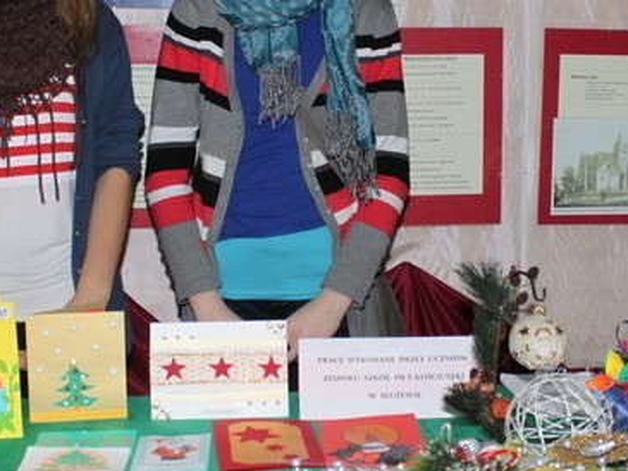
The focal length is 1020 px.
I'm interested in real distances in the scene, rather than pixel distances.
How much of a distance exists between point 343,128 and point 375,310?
0.43 m

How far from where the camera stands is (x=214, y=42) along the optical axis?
226 cm

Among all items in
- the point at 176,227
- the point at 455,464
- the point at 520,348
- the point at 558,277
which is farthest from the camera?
the point at 558,277

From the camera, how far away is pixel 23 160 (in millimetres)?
2205

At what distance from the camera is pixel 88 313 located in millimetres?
1799

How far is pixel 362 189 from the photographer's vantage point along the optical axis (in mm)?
2272

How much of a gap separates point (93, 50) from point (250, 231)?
0.52 m

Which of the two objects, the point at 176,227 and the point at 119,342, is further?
the point at 176,227

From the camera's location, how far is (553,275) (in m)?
3.19

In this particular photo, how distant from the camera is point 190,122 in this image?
2261 mm

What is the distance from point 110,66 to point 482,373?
1072mm

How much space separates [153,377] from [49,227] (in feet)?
1.90

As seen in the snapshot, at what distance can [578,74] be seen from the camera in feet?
10.2

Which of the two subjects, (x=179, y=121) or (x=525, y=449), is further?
(x=179, y=121)

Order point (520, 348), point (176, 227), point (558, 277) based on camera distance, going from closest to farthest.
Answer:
point (520, 348), point (176, 227), point (558, 277)

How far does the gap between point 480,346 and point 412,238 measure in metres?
1.29

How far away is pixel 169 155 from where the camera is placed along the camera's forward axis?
88.3 inches

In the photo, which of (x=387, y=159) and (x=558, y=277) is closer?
(x=387, y=159)

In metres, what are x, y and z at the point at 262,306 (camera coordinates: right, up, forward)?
(-0.12, -0.16, 2.29)

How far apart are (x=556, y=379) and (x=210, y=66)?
1073mm

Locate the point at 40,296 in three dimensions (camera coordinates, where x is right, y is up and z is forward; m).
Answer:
(-0.60, -0.13, 2.24)

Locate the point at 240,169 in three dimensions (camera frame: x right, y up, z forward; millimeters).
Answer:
(-165, 148, 2278)

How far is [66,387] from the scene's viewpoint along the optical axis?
1.82m
